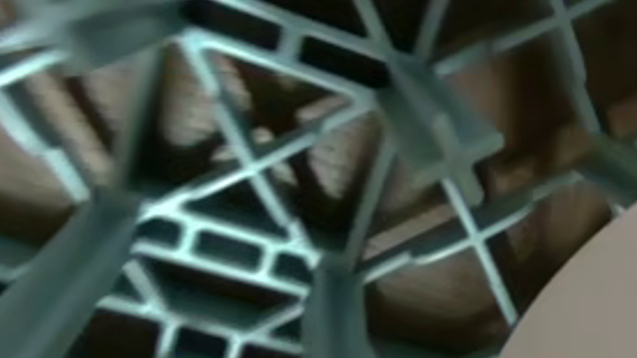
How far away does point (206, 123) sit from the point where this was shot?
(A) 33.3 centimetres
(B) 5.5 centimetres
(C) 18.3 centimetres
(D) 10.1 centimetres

(C) 18.3 centimetres

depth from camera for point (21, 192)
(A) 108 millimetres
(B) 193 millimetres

(B) 193 millimetres

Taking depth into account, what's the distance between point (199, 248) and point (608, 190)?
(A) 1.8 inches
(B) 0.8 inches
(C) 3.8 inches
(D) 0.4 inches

(C) 3.8 inches

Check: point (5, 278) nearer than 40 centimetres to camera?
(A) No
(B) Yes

(B) Yes

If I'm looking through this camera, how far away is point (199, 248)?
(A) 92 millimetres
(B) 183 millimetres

(B) 183 millimetres

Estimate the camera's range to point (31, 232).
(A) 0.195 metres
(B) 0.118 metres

(A) 0.195 metres

